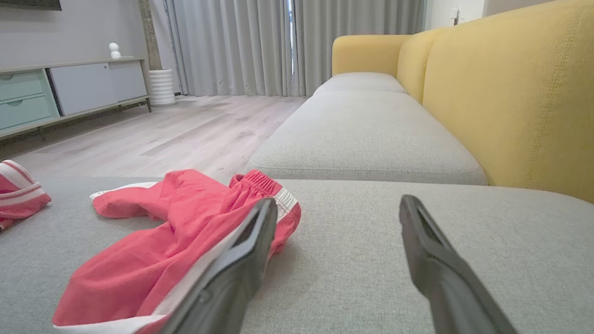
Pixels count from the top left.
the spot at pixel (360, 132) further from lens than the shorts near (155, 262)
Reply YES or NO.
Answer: YES
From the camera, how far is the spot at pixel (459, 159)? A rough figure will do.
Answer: Roughly 0.7m from the viewpoint.
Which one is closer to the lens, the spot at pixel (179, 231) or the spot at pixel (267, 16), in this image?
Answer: The spot at pixel (179, 231), I think.
